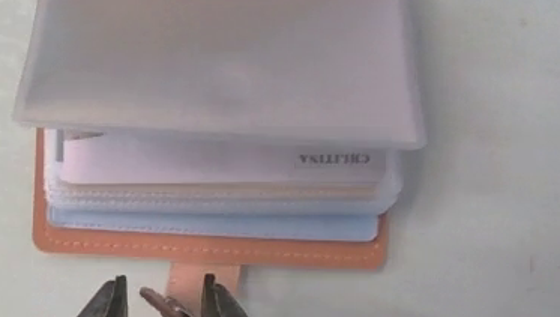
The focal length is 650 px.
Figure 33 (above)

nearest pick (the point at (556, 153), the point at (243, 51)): The point at (243, 51).
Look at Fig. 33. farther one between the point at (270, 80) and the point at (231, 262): The point at (231, 262).
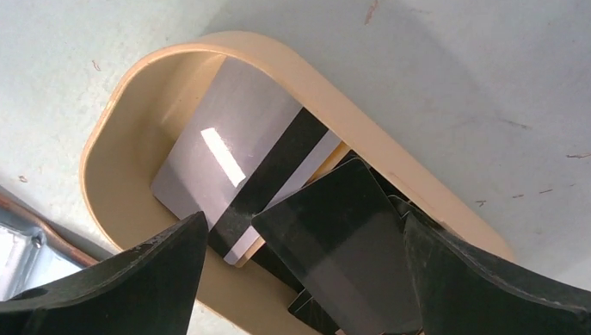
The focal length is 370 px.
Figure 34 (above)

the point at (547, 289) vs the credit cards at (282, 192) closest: The point at (547, 289).
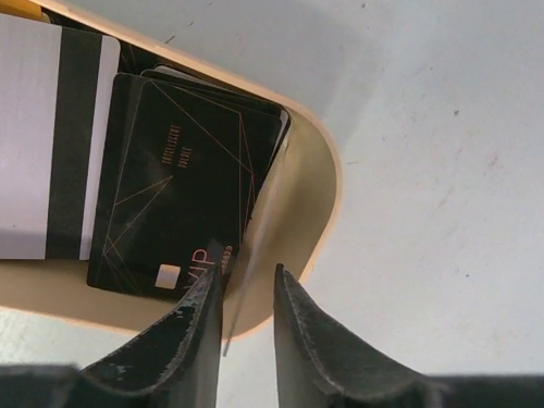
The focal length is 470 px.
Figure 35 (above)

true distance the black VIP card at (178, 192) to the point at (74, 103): 0.049 m.
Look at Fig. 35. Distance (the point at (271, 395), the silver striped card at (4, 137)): 0.194 m.
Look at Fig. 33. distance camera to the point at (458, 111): 0.201 m.
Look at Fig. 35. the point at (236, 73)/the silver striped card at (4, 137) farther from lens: The point at (236, 73).
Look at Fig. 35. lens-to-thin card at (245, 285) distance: 0.199 m.
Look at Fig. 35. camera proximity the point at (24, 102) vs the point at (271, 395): The point at (24, 102).
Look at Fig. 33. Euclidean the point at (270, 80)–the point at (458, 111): 0.064 m.
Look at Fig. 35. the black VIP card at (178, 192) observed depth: 0.181 m.
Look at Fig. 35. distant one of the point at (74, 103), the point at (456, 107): The point at (456, 107).
